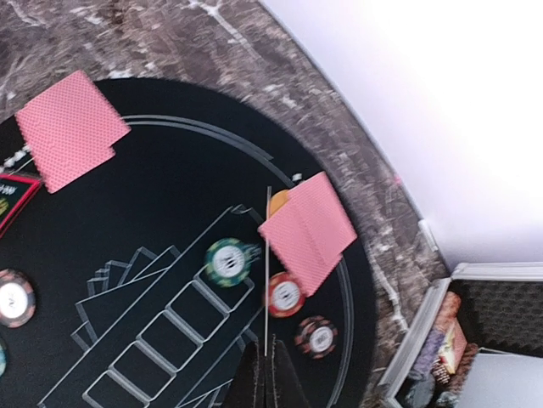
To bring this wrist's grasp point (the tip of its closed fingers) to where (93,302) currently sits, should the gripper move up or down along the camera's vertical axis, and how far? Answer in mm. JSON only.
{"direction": "down", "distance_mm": 24}

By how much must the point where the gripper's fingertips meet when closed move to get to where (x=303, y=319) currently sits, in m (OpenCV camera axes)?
(0.039, 0.062, 0.180)

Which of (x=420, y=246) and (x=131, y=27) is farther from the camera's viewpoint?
(x=420, y=246)

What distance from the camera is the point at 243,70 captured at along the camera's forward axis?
31.3 centimetres

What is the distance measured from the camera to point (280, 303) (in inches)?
10.05

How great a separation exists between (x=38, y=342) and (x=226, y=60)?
335 mm

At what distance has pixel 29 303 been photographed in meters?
0.161

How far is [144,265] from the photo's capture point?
218 millimetres

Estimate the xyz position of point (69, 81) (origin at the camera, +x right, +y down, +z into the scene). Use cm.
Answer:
(-18.1, -11.5, 21.3)

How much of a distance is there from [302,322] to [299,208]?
0.378 feet

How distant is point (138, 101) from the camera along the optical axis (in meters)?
0.244

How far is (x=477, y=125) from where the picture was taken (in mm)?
283

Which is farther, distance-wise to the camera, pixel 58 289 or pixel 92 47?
pixel 92 47

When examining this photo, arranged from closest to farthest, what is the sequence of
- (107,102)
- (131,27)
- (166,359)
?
1. (166,359)
2. (107,102)
3. (131,27)

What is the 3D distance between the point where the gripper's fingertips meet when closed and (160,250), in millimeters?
159

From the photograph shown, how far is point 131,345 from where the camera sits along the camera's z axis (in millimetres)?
197

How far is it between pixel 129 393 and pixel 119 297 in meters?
0.082

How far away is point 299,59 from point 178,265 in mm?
306

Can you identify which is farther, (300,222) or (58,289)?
(300,222)

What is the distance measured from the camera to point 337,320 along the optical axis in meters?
0.292

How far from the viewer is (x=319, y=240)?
0.299 m

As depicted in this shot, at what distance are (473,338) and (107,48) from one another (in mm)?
669

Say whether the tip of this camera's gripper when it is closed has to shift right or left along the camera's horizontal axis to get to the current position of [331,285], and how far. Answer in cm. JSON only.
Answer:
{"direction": "right", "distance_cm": 7.2}

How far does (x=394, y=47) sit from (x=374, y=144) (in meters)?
0.144

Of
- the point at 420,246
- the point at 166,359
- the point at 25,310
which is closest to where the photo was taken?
the point at 25,310

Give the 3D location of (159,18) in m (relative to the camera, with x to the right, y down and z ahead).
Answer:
(-0.122, -0.216, 0.276)

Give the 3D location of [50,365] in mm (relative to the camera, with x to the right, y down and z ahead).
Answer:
(-166, 126, 160)
